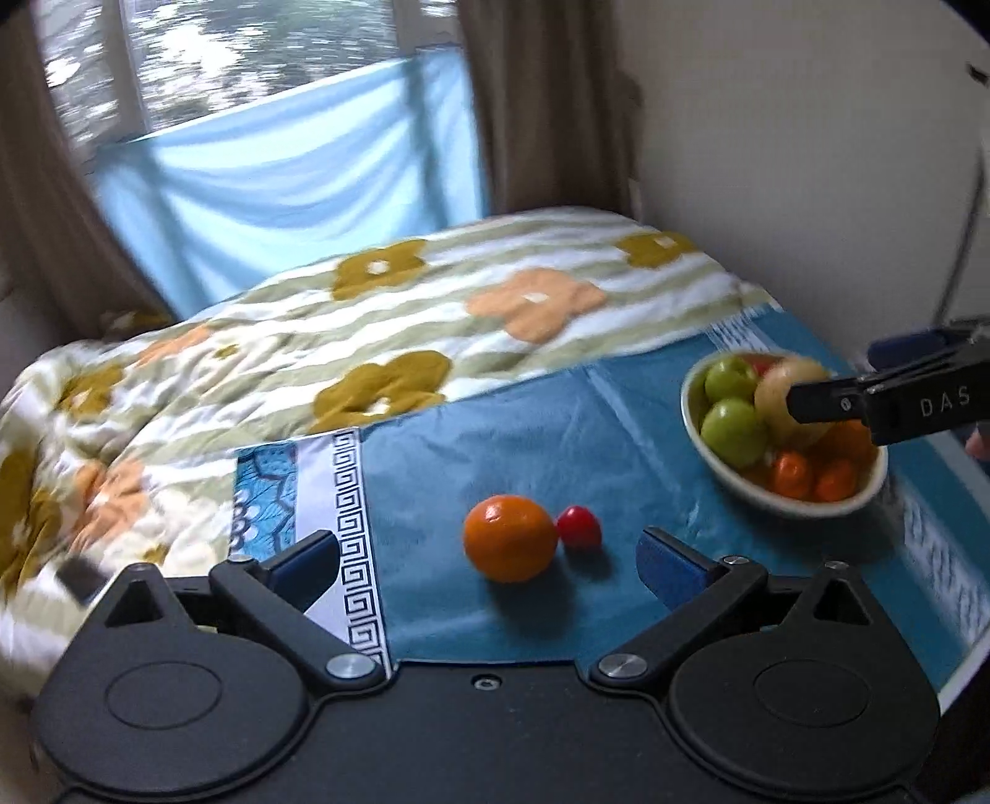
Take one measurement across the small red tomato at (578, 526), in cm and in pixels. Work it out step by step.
Actual span: about 3.2 cm
Endpoints: (575, 505), (582, 550)
Apparent span = sqrt((582 - 575)^2 + (550 - 505)^2) = 46 px
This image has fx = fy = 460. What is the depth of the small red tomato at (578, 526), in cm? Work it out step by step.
Distance = focal length * actual span / apparent span = 460 * 3.2 / 46 = 32.0 cm
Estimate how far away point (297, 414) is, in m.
0.792
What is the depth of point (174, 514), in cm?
64.6
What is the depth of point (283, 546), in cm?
34.4
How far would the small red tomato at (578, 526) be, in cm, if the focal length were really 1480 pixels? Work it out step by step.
Distance = focal length * actual span / apparent span = 1480 * 3.2 / 46 = 103.0 cm
